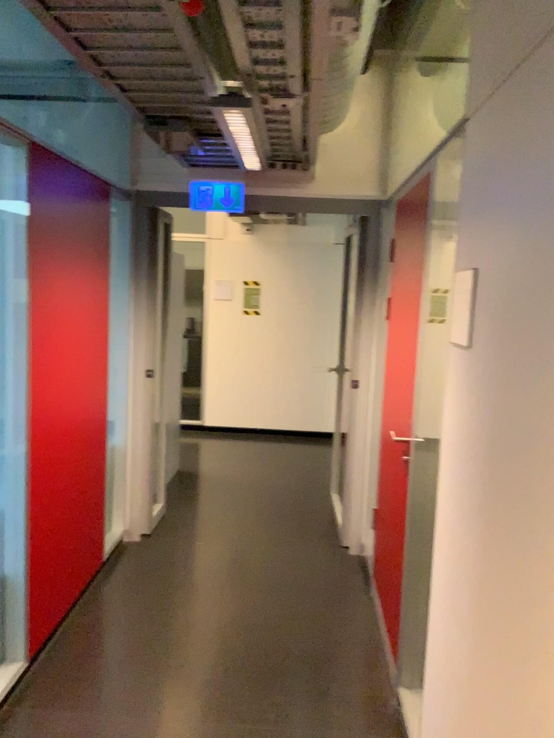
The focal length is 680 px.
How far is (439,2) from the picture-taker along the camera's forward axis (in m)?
3.08

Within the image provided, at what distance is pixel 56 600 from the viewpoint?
3.02 meters

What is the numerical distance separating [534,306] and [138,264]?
10.0 ft

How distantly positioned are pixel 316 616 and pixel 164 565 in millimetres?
1002

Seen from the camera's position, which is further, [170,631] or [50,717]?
[170,631]

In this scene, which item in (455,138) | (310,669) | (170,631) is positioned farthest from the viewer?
(170,631)

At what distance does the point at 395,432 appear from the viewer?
327 cm

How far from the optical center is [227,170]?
379 centimetres

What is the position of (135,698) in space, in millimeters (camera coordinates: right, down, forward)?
(-554, 1293, 2667)

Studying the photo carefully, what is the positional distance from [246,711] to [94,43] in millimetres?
2399

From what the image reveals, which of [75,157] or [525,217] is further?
[75,157]

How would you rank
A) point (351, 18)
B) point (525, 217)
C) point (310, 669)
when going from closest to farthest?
point (525, 217), point (351, 18), point (310, 669)

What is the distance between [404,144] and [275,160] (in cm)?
99

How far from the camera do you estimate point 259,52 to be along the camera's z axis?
194cm

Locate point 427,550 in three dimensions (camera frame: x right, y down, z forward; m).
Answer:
(0.57, 0.68, 2.58)

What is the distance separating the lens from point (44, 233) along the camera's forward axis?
107 inches

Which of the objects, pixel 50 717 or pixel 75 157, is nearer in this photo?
pixel 50 717

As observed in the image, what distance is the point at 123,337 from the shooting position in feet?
12.5

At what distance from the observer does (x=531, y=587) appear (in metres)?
1.23

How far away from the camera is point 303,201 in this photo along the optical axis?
13.3 feet

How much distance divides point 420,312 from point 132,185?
2.22m

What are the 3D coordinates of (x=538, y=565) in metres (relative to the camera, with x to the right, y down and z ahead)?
(0.46, 0.34, 1.20)

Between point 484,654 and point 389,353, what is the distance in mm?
2310
